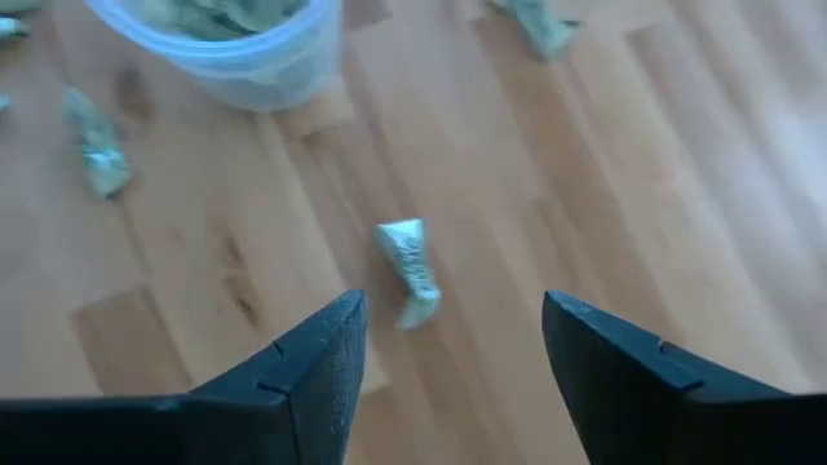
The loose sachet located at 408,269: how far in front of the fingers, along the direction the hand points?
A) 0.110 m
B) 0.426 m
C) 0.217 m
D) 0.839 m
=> A
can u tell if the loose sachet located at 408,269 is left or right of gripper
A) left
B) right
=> A
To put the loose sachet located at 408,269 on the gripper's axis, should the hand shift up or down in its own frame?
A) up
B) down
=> B
